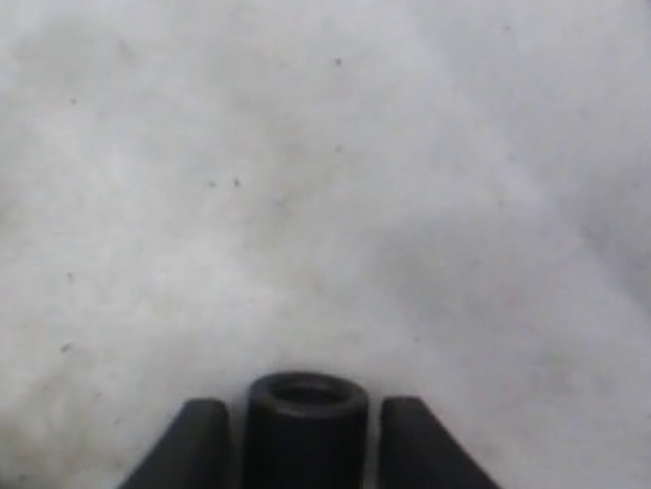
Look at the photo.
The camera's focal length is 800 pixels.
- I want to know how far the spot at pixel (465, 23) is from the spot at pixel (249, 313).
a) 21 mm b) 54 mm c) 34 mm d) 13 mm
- b)
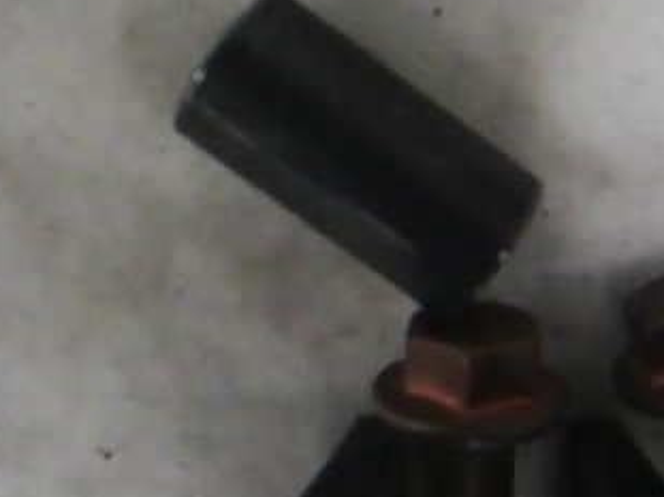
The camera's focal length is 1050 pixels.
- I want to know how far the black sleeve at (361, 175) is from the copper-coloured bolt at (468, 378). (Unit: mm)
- 23 mm
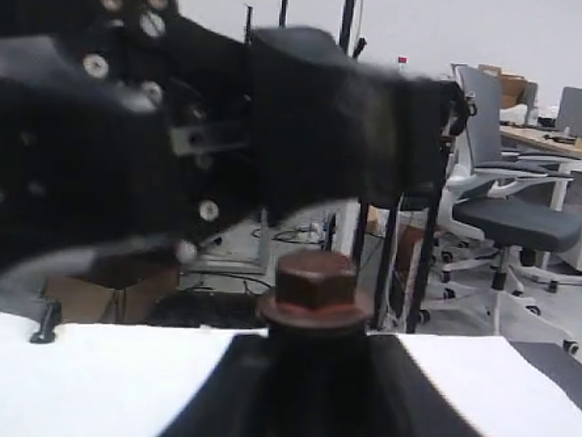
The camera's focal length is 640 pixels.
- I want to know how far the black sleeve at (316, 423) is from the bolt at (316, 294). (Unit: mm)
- 21 mm
